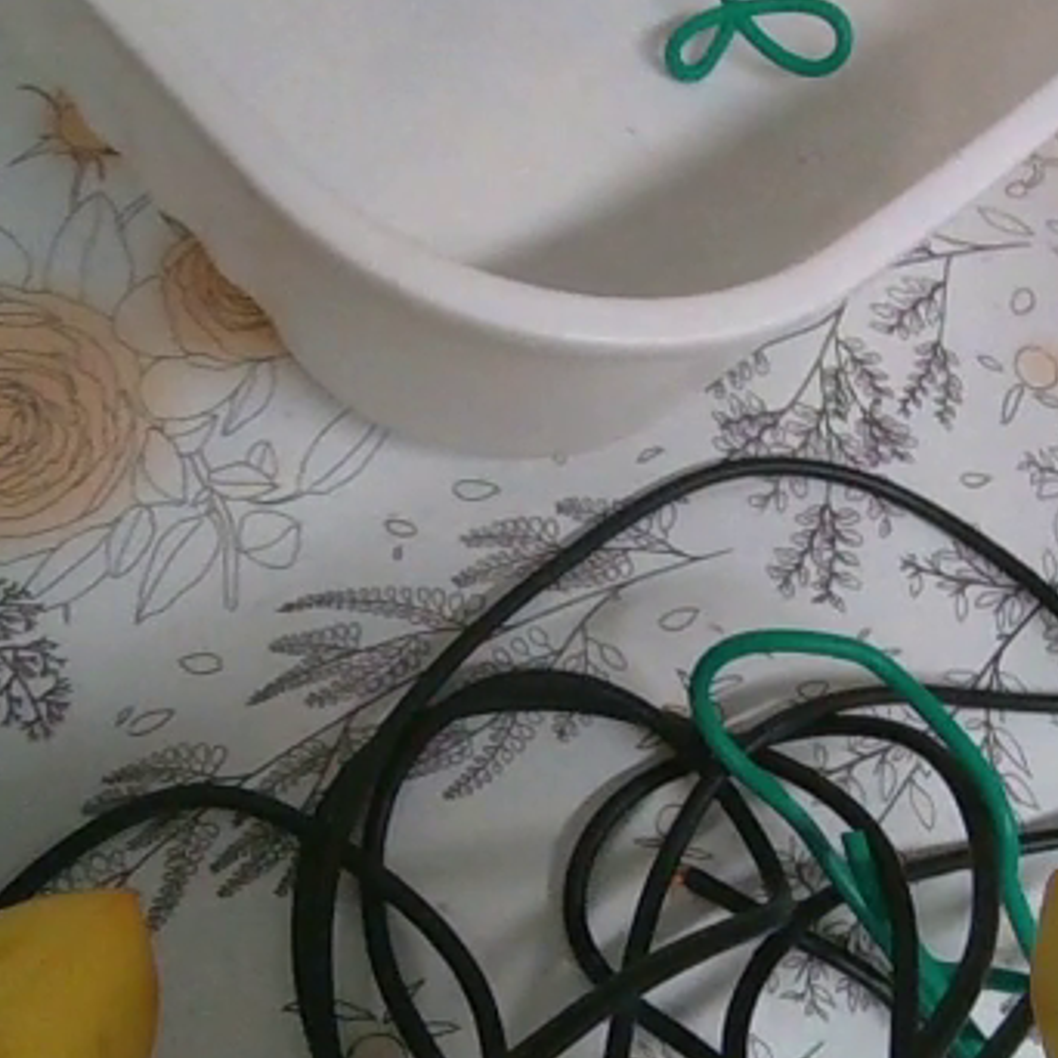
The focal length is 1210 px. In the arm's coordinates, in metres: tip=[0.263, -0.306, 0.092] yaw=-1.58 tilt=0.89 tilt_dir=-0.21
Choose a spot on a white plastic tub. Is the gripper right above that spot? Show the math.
White plastic tub: pixel (425, 134)
Where the gripper would land: (462, 979)
Error right in the image ≈ -0.010 m
Error up in the image ≈ 0.134 m
Image right, in the arm's axes = (cos(yaw), sin(yaw)) = (cos(-1.58), sin(-1.58)) = (-0.009, -1.000)
Image up, in the arm's axes = (-sin(yaw), cos(yaw)) = (1.000, -0.009)
Move = error right × image right + error up × image up = -0.010 × (-0.009, -1.000) + 0.134 × (1.000, -0.009) = (0.134, 0.009) m
Target = tip + move = (0.263, -0.306) + (0.134, 0.009) = (0.397, -0.297) m
Distance to move = √(0.134² + 0.009²) = 0.134 m
Lined up (within 0.02 m)? 0.134 ≥ 0.02, so no
